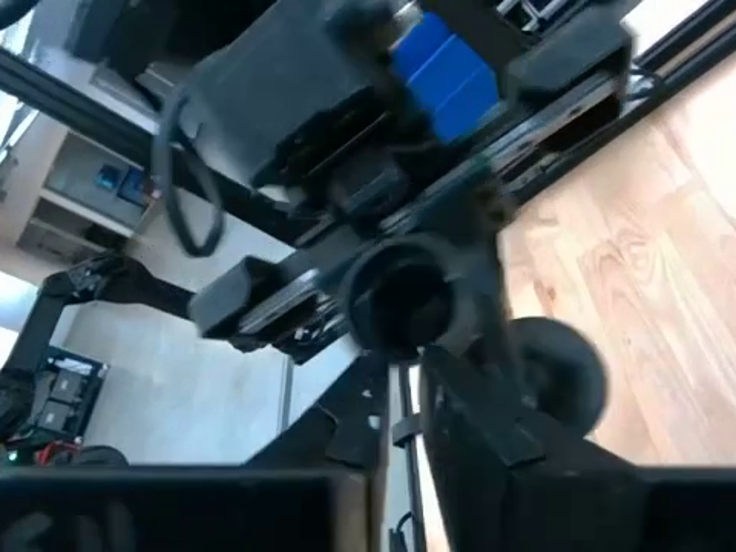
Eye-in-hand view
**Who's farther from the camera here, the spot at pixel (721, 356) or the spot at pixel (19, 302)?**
The spot at pixel (19, 302)

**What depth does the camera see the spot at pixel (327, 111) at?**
13.7 centimeters

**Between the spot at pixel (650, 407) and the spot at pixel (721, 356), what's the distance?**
7.1 centimeters

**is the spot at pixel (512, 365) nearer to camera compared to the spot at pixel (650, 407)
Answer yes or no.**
Yes

